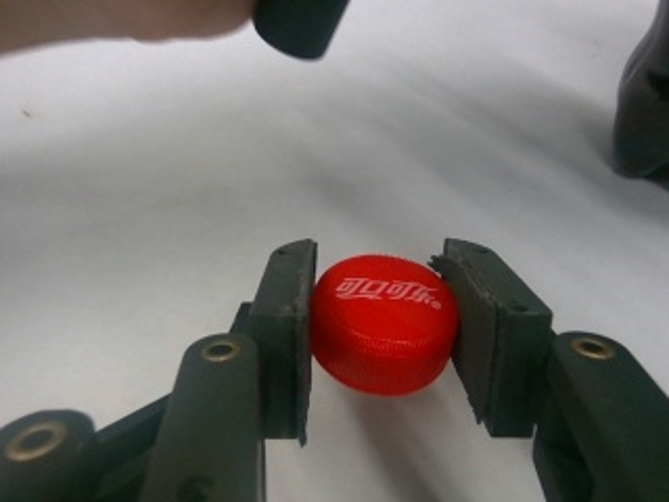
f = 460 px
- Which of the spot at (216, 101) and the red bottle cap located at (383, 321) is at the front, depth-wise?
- The red bottle cap located at (383, 321).
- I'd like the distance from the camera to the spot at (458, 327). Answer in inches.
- 3.4 inches.
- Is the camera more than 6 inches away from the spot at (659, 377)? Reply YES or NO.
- NO.
